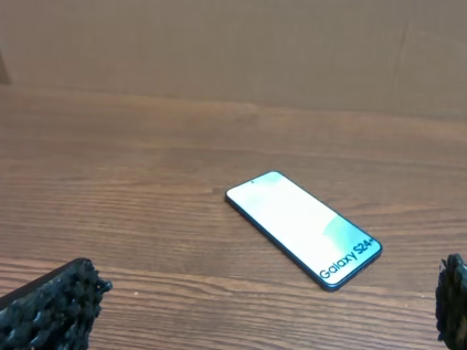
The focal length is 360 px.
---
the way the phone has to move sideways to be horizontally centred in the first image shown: left.
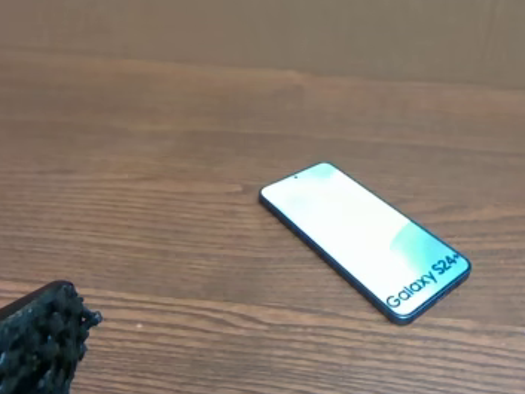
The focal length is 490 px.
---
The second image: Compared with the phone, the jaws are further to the left in the image.
